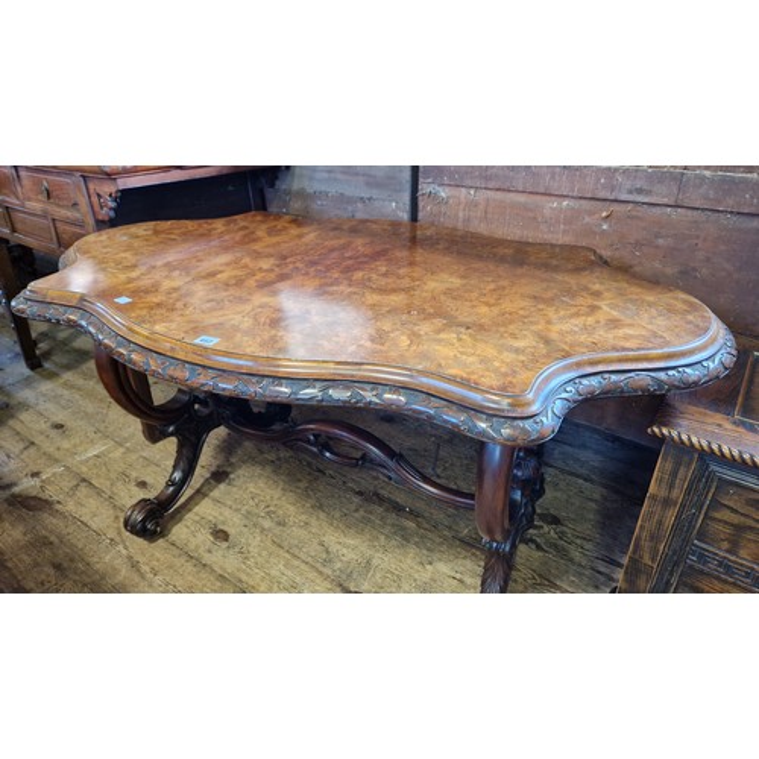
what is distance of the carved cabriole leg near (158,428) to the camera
~6.1 feet.
